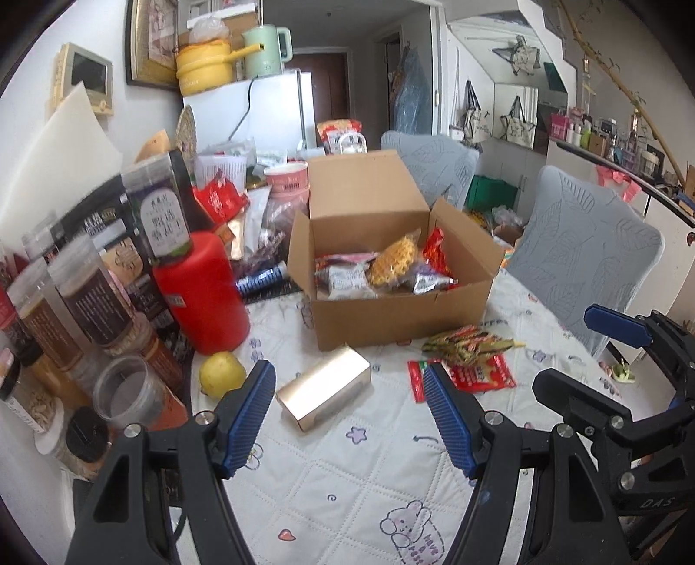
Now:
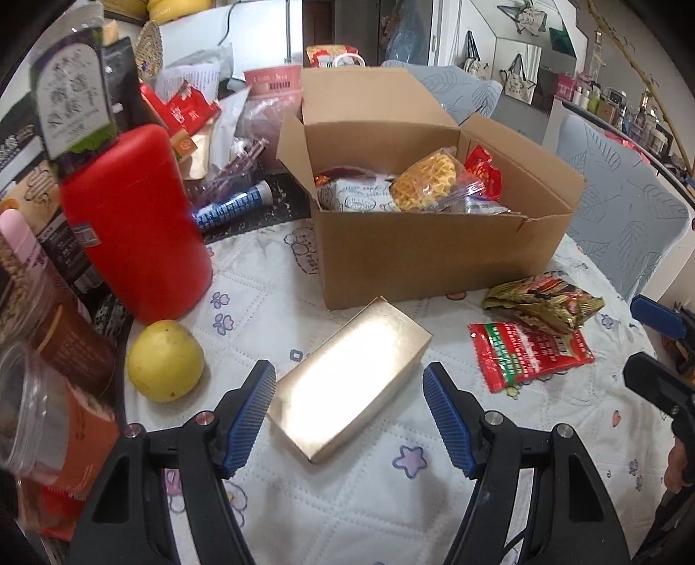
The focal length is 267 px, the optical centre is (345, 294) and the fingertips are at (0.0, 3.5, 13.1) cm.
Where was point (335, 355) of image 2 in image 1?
[316, 373]
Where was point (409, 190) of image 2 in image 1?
[381, 270]
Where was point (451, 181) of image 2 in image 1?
[408, 262]
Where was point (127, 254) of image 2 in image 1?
[199, 313]
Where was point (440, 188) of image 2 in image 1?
[400, 268]
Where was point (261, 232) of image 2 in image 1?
[281, 300]
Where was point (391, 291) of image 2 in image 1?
[357, 341]
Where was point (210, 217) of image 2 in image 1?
[246, 287]
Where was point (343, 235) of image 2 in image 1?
[322, 311]
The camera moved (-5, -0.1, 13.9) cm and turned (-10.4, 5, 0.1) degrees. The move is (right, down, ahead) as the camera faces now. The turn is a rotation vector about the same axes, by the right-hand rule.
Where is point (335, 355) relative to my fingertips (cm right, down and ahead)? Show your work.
Match in image 1: (316, 373)
Lens distortion: small
Without the rotation = (316, 373) rotated by (10.4, -5, -0.1) degrees = (294, 323)
Parallax in x = 294 − 335 = -41 px
Pixels from centre = 294 − 345 = -51 px
Depth = (focal length × move right − pixels from centre × move ahead) ÷ parallax = (267 × (-5) − (-51) × 13.9) ÷ (-41) = (-1335 − (-708.9)) ÷ (-41) = -626.1 ÷ (-41) = 15.3 cm
Right of the camera = (x − centre x) × depth ÷ focal length = (335 − 345) × 15.3 ÷ 267 = -0.6 cm
Down from the camera = (y − centre y) × depth ÷ focal length = (355 − 294) × 15.3 ÷ 267 = 3.5 cm
From the fingertips = (right, down, depth) − fingertips = (-0.6, 3.5, 15.3) − (0.0, 3.5, 13.1) = (-0.6, 0.0, 2.2) cm
Between the fingers? no
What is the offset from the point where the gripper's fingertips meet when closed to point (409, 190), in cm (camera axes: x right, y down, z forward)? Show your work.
Match in image 1: (381, 270)
Lens distortion: too large to triangulate
Depth ≈ 27.2 cm
Right of the camera ≈ 7.0 cm
Down from the camera ≈ -11.4 cm
From the fingertips = (right, down, depth) − fingertips = (7.0, -11.4, 27.2) − (0.0, 3.5, 13.1) = (7.0, -14.9, 14.1) cm
Between the fingers? no
